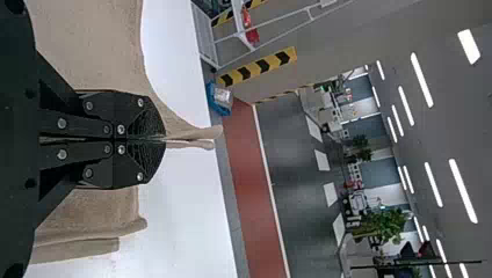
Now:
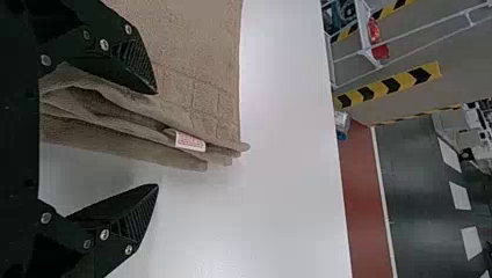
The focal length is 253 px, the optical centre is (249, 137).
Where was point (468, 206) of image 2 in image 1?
[327, 168]
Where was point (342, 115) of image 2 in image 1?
[226, 92]
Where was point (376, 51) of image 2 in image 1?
[249, 35]
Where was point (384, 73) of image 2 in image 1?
[256, 55]
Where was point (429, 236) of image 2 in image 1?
[302, 193]
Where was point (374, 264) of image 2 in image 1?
[261, 219]
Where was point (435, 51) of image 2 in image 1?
[292, 38]
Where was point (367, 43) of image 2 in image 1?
[241, 27]
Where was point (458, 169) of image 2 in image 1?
[320, 140]
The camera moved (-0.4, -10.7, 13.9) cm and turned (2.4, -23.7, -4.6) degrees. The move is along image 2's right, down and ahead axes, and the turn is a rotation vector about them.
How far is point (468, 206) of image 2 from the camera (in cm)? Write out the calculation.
Same point in image 1: (327, 168)
Lens distortion: small
Corrected for the turn = (327, 168) rotated by (-2.4, 23.7, 4.6) degrees = (464, 201)
Shift in y = 201 − 206 = -5 px, too small to triangulate
Depth ≈ 603.6 cm
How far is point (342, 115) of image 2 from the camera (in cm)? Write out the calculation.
Same point in image 1: (226, 92)
Lens distortion: small
Corrected for the turn = (226, 92) rotated by (-2.4, 23.7, 4.6) degrees = (337, 104)
Shift in y = 104 − 115 = -11 px
Pixels from centre = 104 − 137 = -33 px
Depth = (focal length × move down − pixels from centre × move ahead) ÷ shift = (253 × (-10.7) − (-33) × 13.9) ÷ (-11) = (-2707.1 − (-458.7)) ÷ (-11) = -2248.4 ÷ (-11) = 204.4 cm
